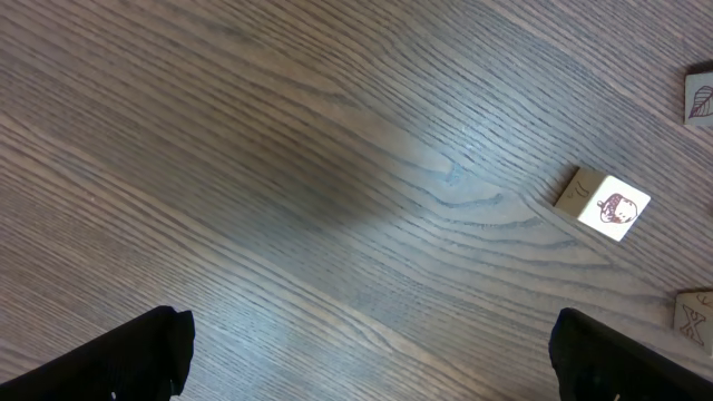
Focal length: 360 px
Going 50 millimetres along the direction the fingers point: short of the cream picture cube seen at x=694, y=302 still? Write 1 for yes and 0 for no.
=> 1
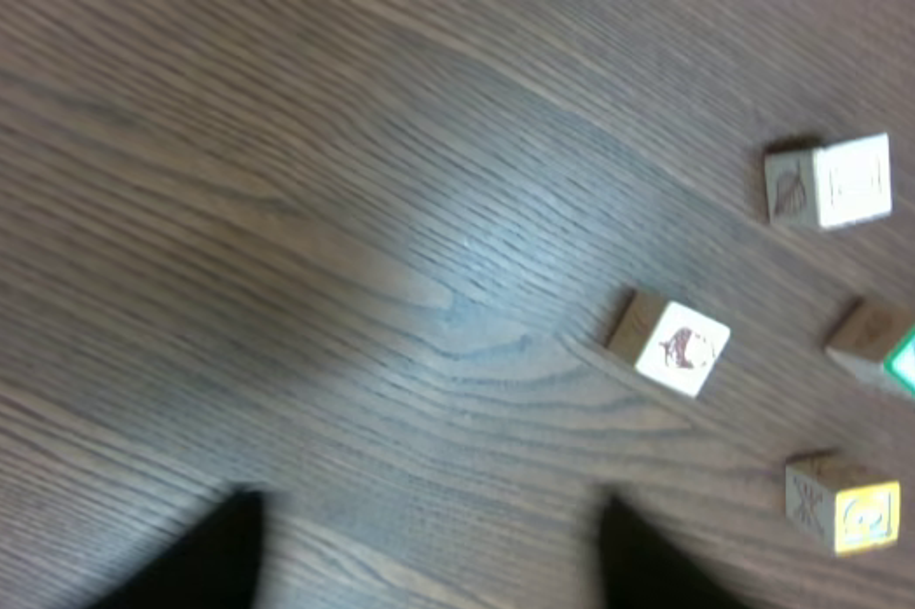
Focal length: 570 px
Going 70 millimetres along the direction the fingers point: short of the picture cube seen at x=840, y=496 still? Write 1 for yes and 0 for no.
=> 1
